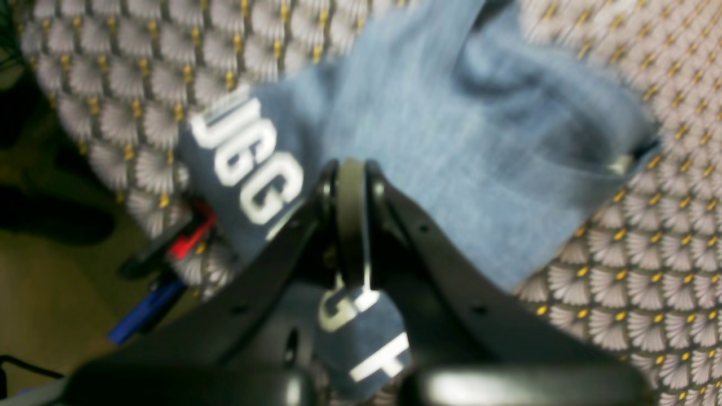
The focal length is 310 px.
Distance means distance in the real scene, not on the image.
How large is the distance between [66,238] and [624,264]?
113.9 centimetres

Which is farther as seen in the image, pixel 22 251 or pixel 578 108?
pixel 22 251

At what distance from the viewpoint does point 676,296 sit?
0.213m

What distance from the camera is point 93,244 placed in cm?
82.1

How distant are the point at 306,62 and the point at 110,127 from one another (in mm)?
134

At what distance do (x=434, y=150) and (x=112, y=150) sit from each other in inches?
8.24

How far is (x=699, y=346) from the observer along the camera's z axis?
208 mm

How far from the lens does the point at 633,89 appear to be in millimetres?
226

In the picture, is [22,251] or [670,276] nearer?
[670,276]

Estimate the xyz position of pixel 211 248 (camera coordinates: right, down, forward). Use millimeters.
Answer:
(-93, 28, 192)

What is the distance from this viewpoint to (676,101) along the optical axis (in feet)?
0.749

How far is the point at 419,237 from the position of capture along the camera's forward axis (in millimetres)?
78

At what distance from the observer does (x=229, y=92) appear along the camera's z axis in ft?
0.680

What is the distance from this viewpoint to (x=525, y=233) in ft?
0.670

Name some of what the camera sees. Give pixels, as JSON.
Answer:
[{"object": "floor", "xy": [51, 294]}]

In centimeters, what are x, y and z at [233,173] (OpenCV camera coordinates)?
(-7.4, -1.7, 17.8)

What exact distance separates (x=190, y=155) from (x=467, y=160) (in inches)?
6.88
